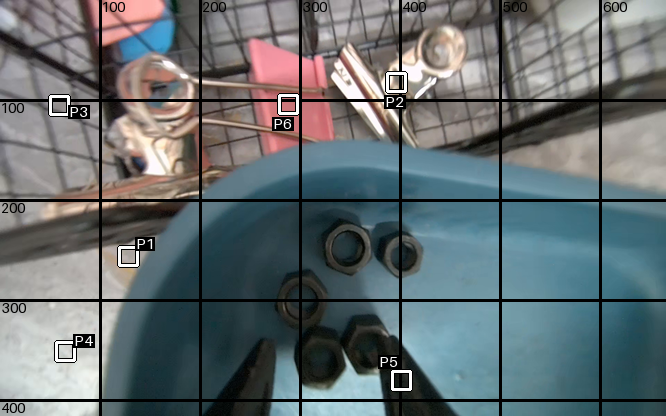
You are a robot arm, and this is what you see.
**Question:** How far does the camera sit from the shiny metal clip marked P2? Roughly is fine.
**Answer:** 10 centimetres

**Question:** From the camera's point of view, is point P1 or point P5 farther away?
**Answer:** point P1

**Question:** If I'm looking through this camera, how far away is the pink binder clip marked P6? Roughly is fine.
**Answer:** 9 centimetres

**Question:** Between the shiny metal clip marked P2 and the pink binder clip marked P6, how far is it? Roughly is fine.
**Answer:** 5 centimetres

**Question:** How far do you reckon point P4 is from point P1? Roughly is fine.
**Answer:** 5 centimetres

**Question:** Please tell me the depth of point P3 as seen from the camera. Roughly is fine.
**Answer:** 10 centimetres

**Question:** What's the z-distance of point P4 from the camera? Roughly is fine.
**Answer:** 10 centimetres

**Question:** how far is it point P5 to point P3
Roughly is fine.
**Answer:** 17 centimetres

